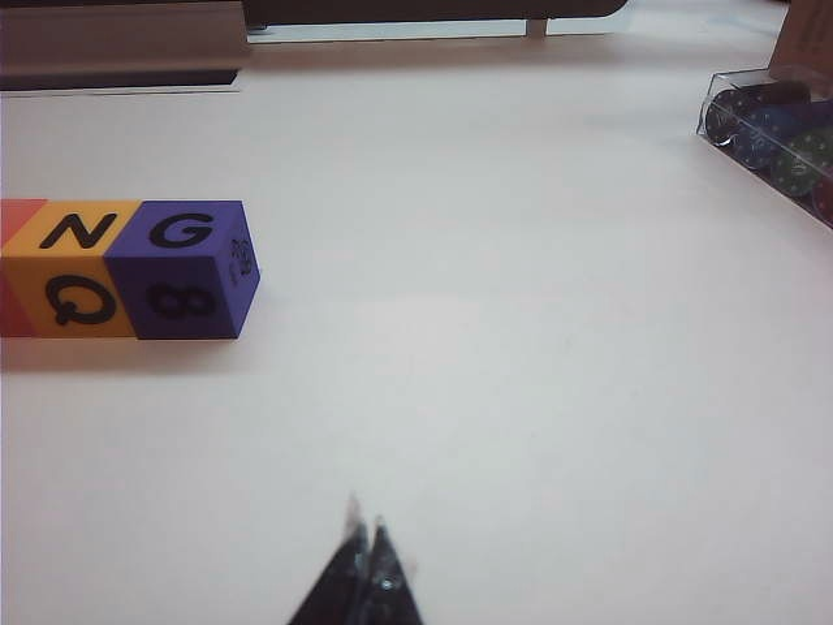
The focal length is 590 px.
Prompt: The purple block at (180,263) — left of the gripper or not? Return a boolean.
Response: true

Prompt: Compute the distance along the gripper's forward axis from the finger tips to the purple block at (180,263).
Response: 17.7 cm

